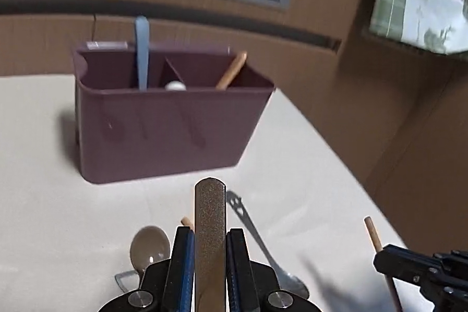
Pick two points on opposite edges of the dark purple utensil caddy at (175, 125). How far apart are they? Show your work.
Real span ≈ 13.4 cm
Opposite edges: (173, 44), (177, 173)
Span in the image = √((177 − 173)² + (173 − 44)²) = 129 px
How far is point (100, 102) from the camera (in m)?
0.234
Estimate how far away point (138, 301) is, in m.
0.078
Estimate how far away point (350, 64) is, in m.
0.607
